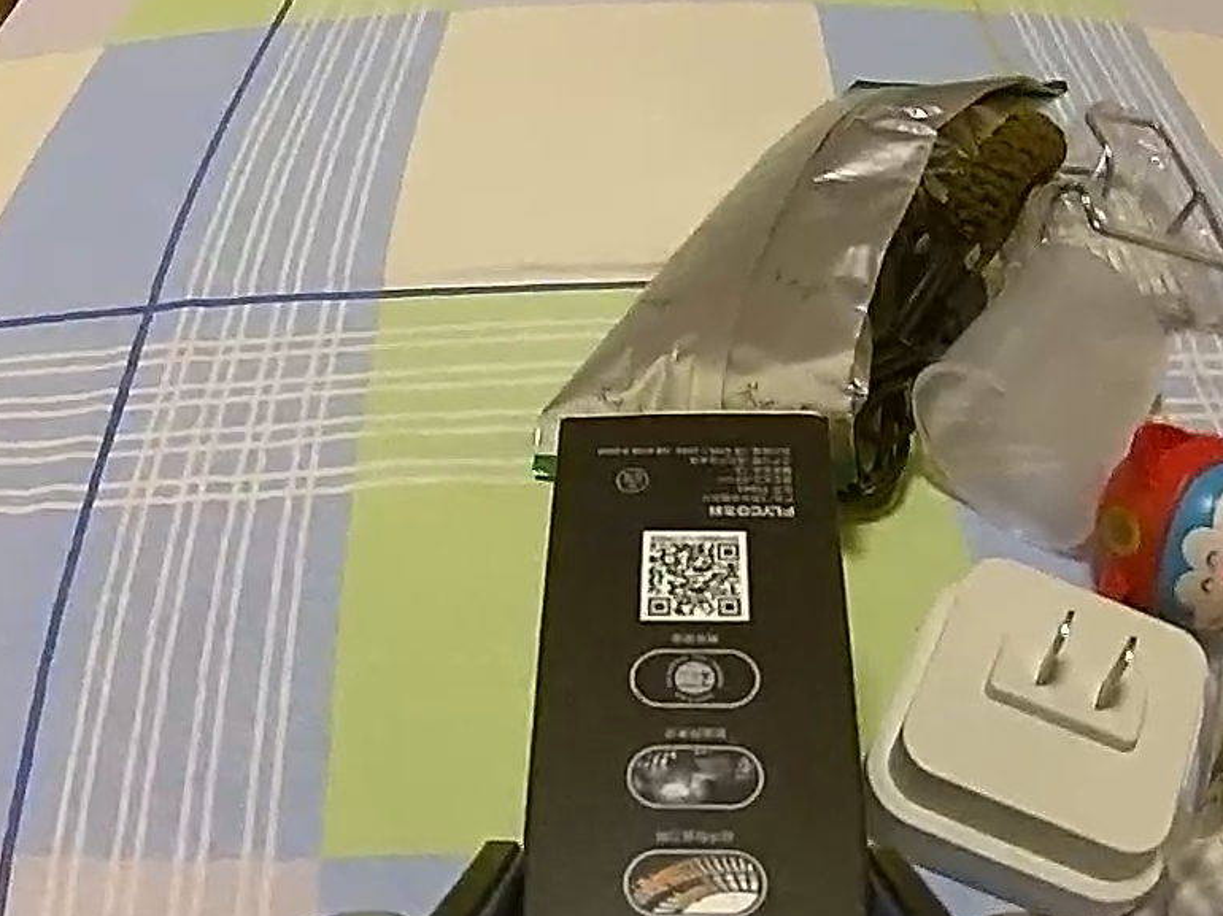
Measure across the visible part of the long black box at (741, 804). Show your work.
Real size ≈ 4.1 cm
Endpoints: (528, 804), (860, 804)
Size in pixels = 860 - 528 = 332 px
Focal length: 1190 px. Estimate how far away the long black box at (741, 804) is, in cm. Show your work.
Depth = focal length · real size / size in pixels = 1190 · 4.1 / 332 = 14.7 cm
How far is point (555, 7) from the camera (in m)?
0.42
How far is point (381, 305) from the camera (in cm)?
32.0
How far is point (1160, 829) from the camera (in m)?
0.21
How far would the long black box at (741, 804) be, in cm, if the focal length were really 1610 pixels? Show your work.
Depth = focal length · real size / size in pixels = 1610 · 4.1 / 332 = 19.9 cm
